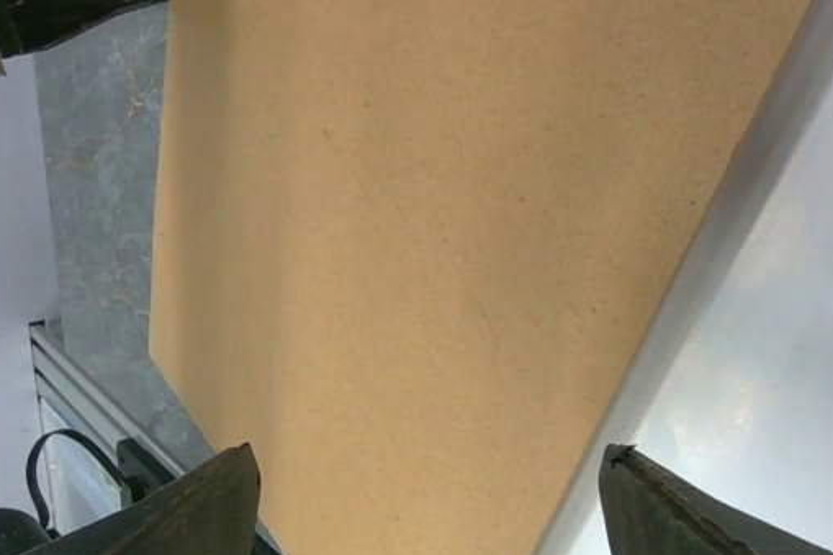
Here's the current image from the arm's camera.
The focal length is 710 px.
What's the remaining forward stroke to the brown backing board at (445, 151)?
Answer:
About 5.0 in.
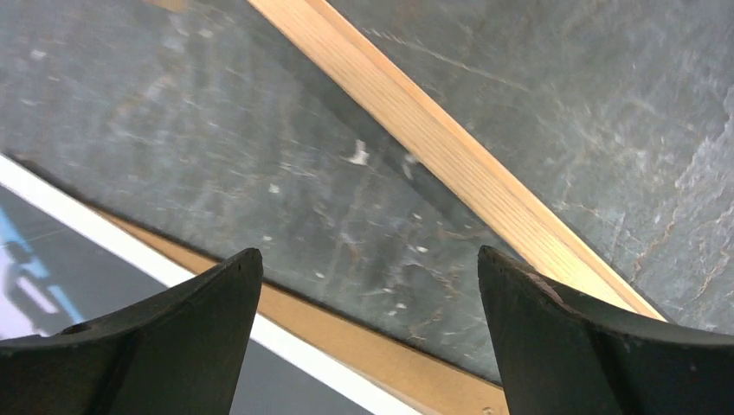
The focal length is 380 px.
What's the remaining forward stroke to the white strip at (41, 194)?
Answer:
About 2.4 in.
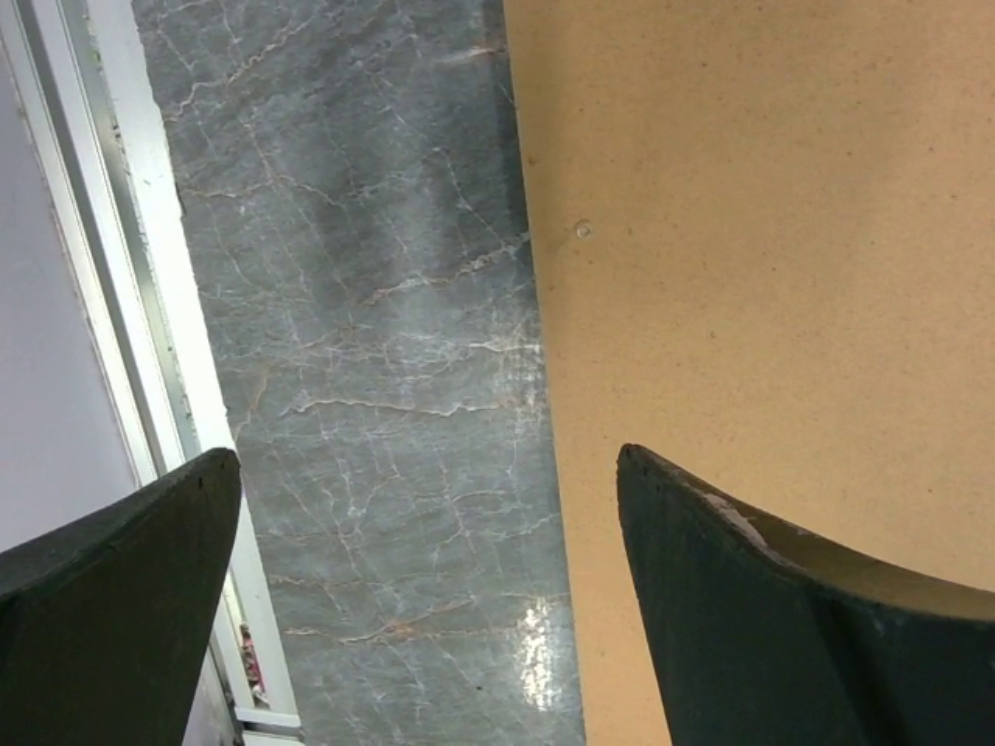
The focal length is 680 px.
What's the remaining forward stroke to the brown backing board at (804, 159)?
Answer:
About 2.4 in.
